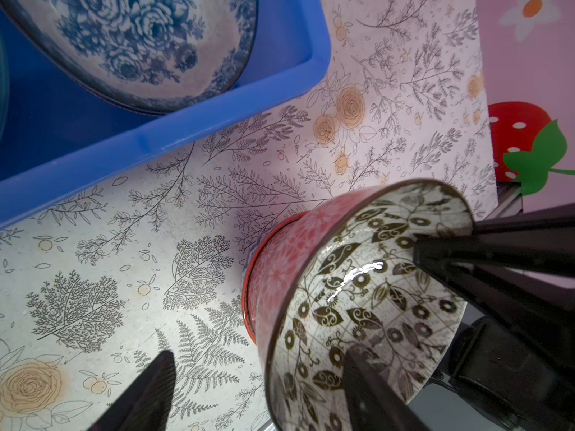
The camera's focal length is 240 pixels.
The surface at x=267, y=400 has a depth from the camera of 3.1 in.
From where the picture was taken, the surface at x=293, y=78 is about 5.0 in away.
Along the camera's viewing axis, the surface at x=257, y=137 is 8.7 in out.
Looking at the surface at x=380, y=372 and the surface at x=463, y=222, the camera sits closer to the surface at x=463, y=222.
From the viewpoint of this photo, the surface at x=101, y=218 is 6.6 in away.
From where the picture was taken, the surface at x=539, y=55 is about 15.3 in away.
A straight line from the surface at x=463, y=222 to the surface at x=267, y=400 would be 4.4 in long.
